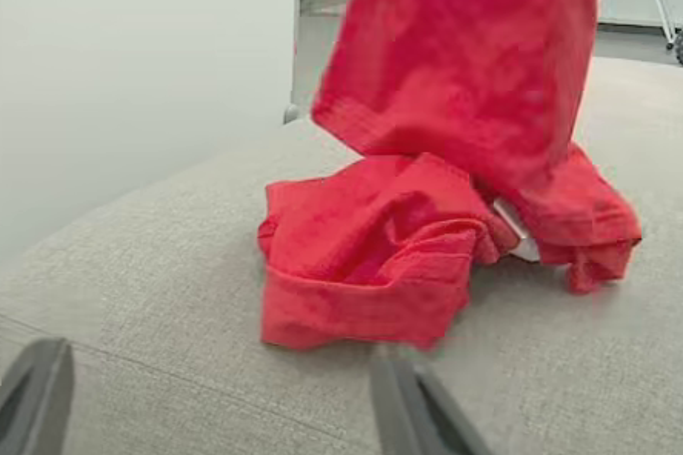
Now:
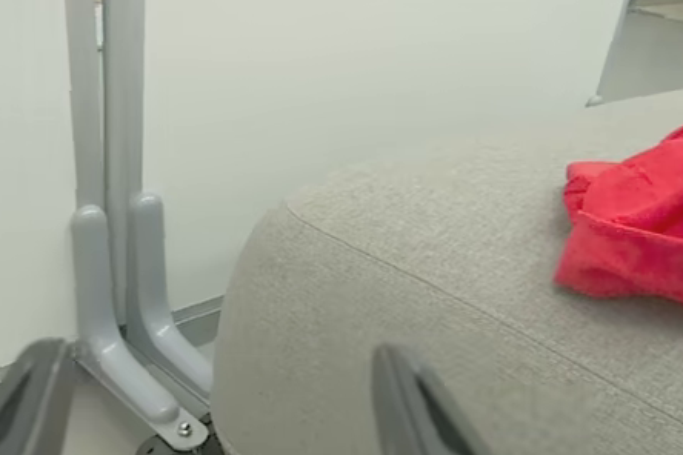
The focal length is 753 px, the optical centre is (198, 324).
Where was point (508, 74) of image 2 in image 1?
[197, 99]
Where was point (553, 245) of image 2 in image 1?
[257, 296]
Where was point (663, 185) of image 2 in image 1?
[339, 225]
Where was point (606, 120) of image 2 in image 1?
[286, 142]
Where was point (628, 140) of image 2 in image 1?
[308, 161]
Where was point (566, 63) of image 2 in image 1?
[249, 79]
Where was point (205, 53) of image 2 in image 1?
out of view
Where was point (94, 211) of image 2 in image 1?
out of view
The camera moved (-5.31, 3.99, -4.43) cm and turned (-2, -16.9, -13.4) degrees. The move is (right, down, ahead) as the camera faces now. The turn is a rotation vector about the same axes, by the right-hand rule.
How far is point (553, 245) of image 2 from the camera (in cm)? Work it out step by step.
Match in image 1: (257, 296)
Lens distortion: small
Corrected for the turn = (257, 296) rotated by (2, 16.9, 13.4) degrees = (500, 310)
Disparity in y = 310 - 245 = 65 px
Pixels from centre = 310 - 324 = -14 px
Depth = (focal length * move down - pixels from centre * move ahead) / disparity = (753 * 3.99 - (-14) * (-4.43)) / 65 = (3004.47 - 62.02) / 65 = 2942.45 / 65 = 45.3 cm
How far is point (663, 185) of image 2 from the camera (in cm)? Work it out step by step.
Match in image 1: (339, 225)
Lens distortion: small
Corrected for the turn = (339, 225) rotated by (2, 16.9, 13.4) degrees = (615, 253)
Disparity in y = 253 - 185 = 68 px
Pixels from centre = 253 - 324 = -71 px
Depth = (focal length * move down - pixels from centre * move ahead) / disparity = (753 * 3.99 - (-71) * (-4.43)) / 68 = (3004.47 - 314.53) / 68 = 2689.94 / 68 = 39.6 cm
